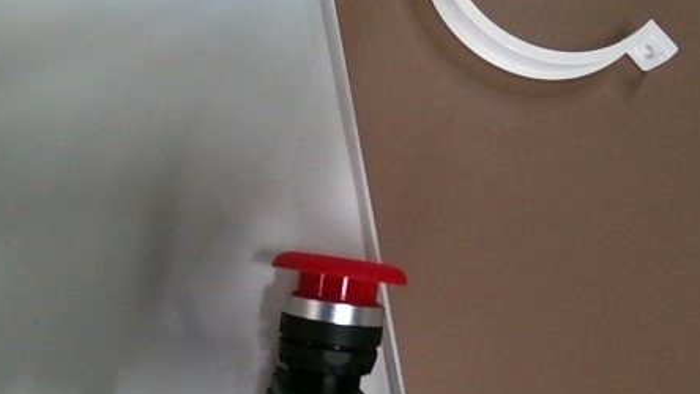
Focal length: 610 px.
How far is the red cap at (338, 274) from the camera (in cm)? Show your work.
Real span ≈ 1.2 cm
Edges: (335, 301), (341, 257)
Span in pixels = √((341 - 335)² + (301 - 257)²) = 44 px
Depth = focal length · real span / span in pixels = 610 · 1.2 / 44 = 16.6 cm
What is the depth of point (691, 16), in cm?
38.4
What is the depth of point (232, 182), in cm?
20.4
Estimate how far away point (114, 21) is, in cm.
20.3
